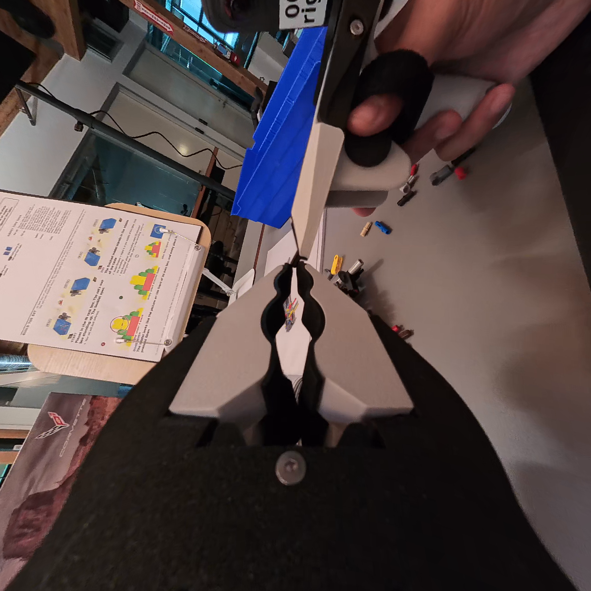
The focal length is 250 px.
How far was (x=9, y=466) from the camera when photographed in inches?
90.87

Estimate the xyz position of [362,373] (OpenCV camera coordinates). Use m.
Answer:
(0.020, 0.023, 0.074)

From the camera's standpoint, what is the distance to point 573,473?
10.6 cm

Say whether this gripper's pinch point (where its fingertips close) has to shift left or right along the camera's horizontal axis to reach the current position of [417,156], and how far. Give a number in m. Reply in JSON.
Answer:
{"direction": "right", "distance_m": 0.082}

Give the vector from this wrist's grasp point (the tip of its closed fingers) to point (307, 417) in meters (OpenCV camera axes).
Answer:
(0.012, 0.139, 0.100)

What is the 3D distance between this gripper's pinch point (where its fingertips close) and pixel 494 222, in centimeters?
13.6

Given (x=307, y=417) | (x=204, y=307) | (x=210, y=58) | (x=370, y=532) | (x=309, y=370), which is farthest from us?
(x=210, y=58)

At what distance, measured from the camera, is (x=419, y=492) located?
0.152 ft

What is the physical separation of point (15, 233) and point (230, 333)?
0.661 m

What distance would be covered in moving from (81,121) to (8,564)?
83.7 centimetres

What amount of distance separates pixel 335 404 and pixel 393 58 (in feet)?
0.480

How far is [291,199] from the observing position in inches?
17.78

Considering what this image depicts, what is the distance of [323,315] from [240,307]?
0.034 m

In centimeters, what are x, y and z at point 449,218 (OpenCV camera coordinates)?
(12.0, -6.0, 19.3)

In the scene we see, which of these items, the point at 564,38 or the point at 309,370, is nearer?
the point at 309,370

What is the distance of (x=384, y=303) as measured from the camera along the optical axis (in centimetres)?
22.2

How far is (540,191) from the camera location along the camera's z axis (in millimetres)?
147

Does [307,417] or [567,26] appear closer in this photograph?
[567,26]

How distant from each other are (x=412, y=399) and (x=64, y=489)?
18.25 inches

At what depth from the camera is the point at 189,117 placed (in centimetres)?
445.8

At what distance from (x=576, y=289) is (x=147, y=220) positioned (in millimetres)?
615

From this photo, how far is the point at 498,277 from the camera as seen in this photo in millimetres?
152

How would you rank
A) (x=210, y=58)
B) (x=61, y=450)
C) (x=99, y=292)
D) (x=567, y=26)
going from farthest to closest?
(x=210, y=58), (x=99, y=292), (x=61, y=450), (x=567, y=26)

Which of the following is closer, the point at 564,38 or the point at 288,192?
the point at 564,38

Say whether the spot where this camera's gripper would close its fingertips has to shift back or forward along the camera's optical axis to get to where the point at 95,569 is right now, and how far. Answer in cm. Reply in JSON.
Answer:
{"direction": "back", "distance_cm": 11.5}

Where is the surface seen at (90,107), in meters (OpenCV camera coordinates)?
(-3.024, -2.770, 3.661)

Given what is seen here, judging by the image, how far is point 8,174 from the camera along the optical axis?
3.007 meters
